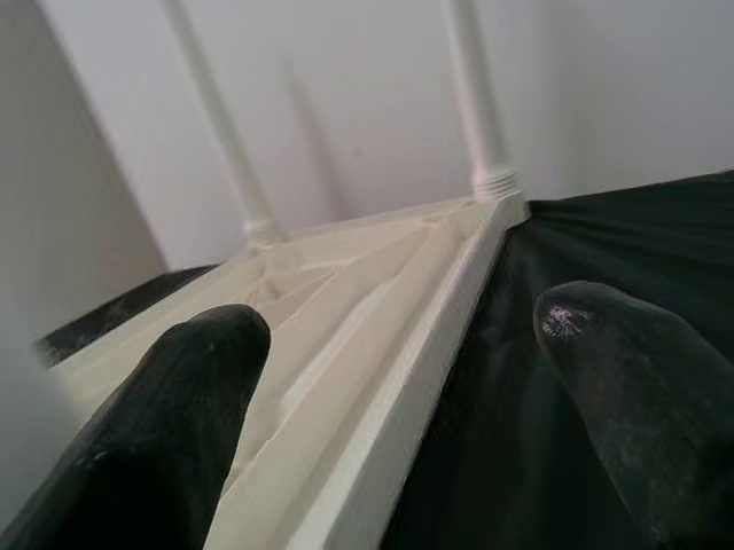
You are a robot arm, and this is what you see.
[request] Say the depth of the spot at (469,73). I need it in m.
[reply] 0.452 meters.
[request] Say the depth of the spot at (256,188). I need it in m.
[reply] 0.614 meters.
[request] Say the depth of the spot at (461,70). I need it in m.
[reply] 0.454 meters.
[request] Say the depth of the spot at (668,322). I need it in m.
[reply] 0.071 meters.
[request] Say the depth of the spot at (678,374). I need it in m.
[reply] 0.064 meters.
